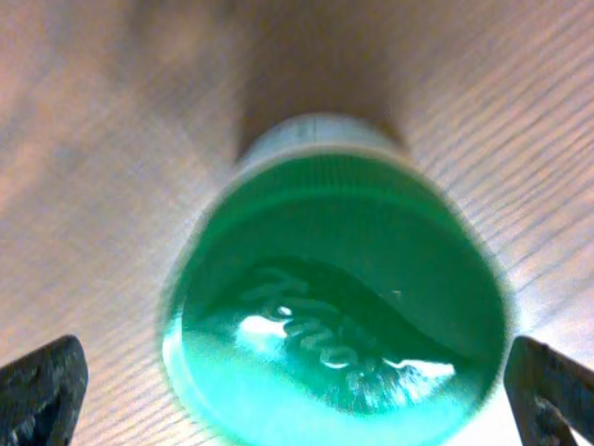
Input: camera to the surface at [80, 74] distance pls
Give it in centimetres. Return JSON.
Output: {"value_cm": 14.2}
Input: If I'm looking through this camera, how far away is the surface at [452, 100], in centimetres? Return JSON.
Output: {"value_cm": 14.0}
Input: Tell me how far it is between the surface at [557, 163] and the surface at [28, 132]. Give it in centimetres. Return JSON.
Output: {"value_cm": 19.1}
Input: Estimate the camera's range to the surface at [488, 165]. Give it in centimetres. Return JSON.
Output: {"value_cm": 14.8}
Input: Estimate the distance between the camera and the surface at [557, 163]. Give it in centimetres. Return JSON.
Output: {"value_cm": 14.6}
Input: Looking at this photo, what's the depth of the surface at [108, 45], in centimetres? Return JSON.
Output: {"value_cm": 13.8}
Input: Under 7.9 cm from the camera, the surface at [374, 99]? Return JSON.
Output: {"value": false}
